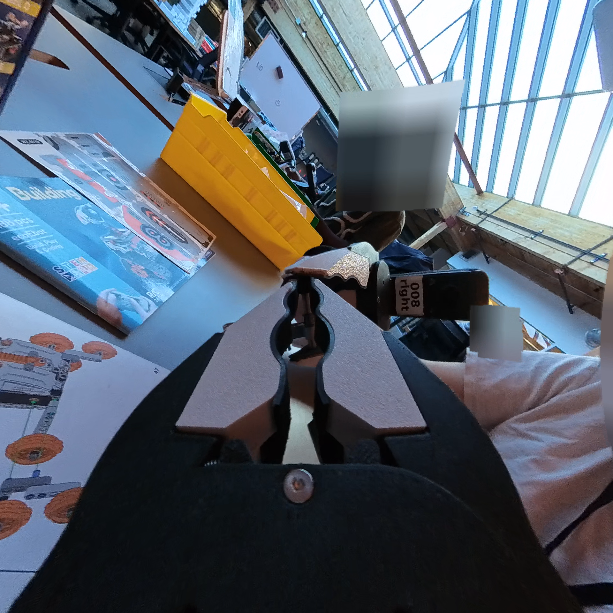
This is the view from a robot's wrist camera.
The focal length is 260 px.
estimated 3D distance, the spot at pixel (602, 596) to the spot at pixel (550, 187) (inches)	276.1
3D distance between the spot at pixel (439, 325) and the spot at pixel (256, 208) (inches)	67.8
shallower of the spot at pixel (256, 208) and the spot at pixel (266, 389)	spot at pixel (266, 389)
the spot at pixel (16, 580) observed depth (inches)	3.3
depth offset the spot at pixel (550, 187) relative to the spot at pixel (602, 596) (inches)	187.5
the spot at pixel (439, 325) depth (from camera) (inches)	70.6
